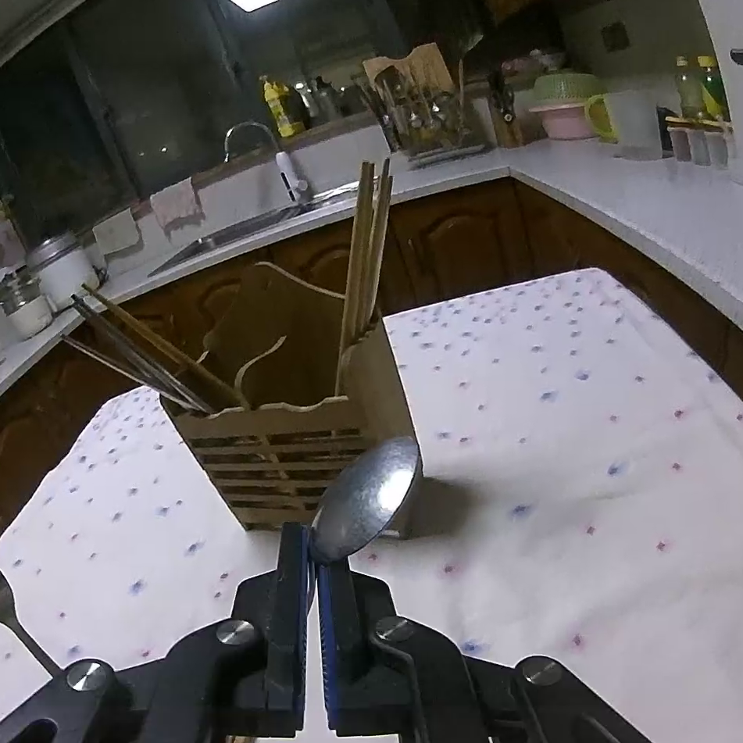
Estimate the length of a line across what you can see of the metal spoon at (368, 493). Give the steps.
Physical size ≈ 3.6 cm
Edges: (312, 557), (415, 441)
Apparent size = √((415 − 312)² + (557 − 441)²) = 155 px
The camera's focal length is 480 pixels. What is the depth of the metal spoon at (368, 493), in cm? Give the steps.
Distance from the camera = focal length × physical size / apparent size = 480 × 3.6 / 155 = 11.1 cm
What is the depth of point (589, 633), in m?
0.197
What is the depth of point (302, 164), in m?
1.603
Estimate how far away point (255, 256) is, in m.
1.315
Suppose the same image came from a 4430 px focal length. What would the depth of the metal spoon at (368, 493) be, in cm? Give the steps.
Distance from the camera = focal length × physical size / apparent size = 4430 × 3.6 / 155 = 102.9 cm
